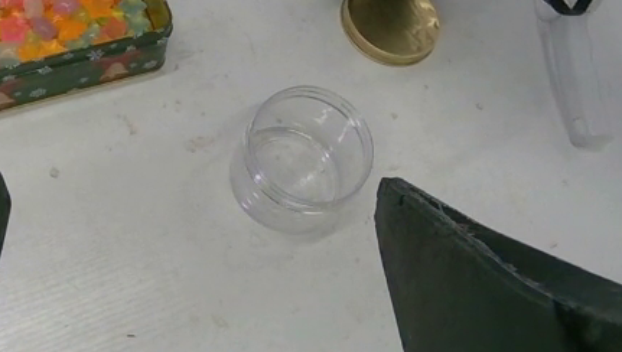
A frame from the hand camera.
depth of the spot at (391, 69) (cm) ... 51.7
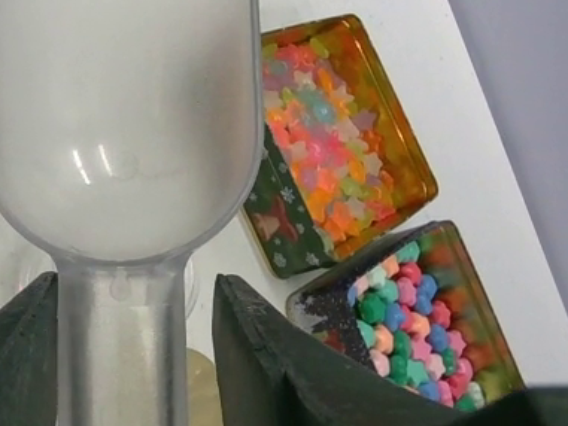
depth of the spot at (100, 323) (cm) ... 11.8
